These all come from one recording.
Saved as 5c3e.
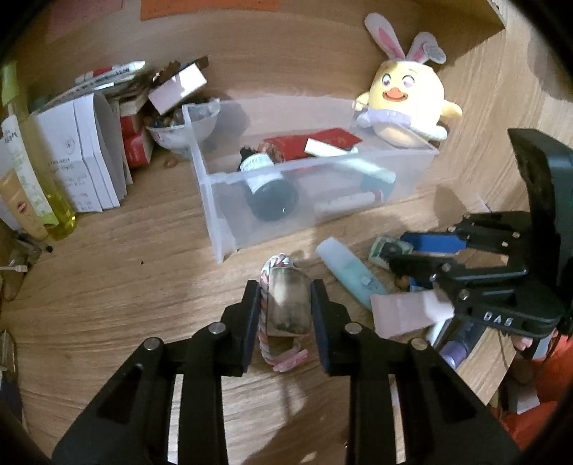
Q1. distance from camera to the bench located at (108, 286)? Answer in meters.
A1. 0.135

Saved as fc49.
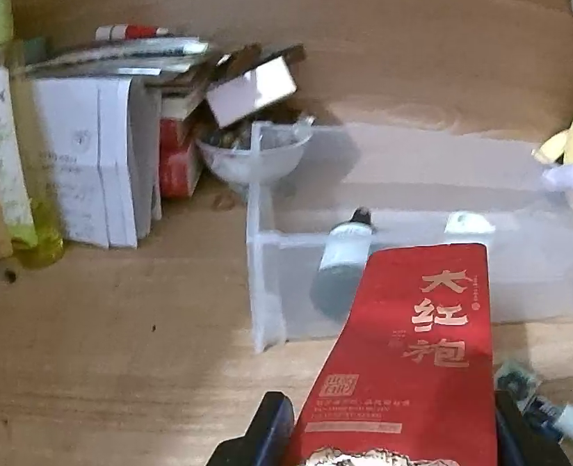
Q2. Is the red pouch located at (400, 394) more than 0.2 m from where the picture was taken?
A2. No

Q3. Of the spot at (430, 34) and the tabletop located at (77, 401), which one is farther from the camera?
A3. spot at (430, 34)

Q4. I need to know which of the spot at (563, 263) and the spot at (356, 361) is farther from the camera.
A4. spot at (563, 263)

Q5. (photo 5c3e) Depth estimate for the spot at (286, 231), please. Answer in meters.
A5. 0.187

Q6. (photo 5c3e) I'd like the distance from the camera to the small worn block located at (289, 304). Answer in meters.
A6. 0.111

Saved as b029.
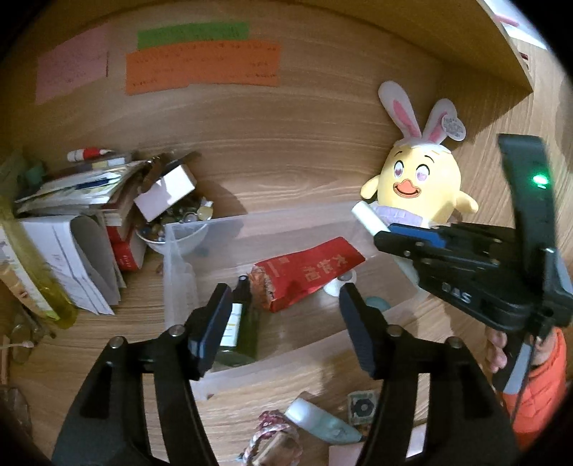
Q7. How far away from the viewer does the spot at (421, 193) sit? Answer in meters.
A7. 0.278

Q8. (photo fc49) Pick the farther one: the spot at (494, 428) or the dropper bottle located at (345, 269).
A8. dropper bottle located at (345, 269)

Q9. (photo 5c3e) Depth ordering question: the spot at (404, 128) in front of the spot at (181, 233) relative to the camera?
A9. No

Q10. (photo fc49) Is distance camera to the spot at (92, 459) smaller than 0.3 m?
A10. Yes

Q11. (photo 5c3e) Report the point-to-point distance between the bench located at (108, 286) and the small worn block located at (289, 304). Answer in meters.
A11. 0.153

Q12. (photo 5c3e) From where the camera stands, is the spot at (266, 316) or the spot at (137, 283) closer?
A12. spot at (266, 316)

